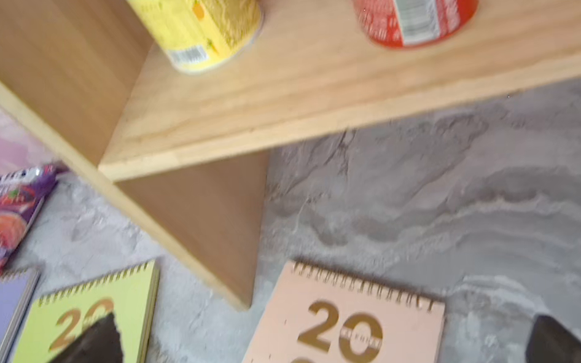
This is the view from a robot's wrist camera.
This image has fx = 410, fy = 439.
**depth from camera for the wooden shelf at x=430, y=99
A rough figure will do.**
8 inches.

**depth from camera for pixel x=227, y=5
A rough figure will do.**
9 inches.

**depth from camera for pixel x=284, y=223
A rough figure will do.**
18 inches.

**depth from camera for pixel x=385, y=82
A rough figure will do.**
8 inches.

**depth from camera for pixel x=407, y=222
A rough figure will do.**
16 inches.

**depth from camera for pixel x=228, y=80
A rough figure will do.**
10 inches.

